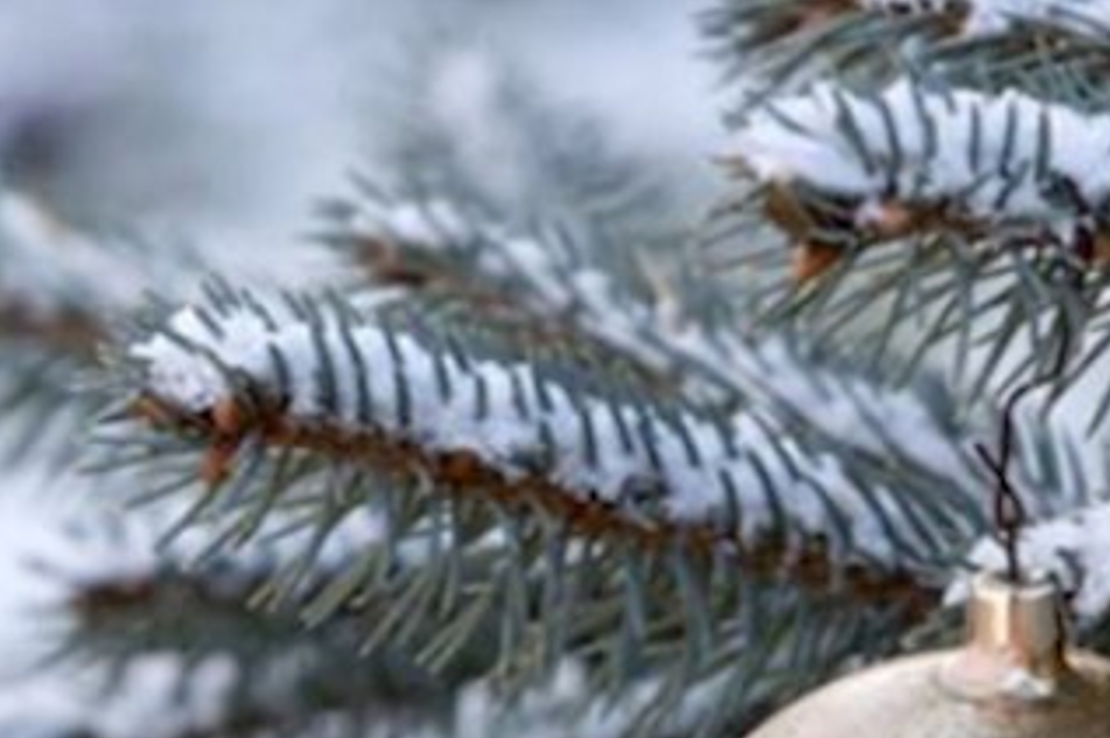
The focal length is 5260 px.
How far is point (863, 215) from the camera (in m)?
0.459
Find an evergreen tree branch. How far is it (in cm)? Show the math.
Location: (537, 498)
Edge pixels: (131, 379), (936, 603)
Apparent span = sqrt((936 - 131)^2 + (603 - 379)^2) = 836 px
True span ≈ 8.3 cm
Distance from the camera = focal length * true span / apparent span = 5260 * 8.3 / 836 = 52.2 cm
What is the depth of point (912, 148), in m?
0.460
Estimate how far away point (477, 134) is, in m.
0.706
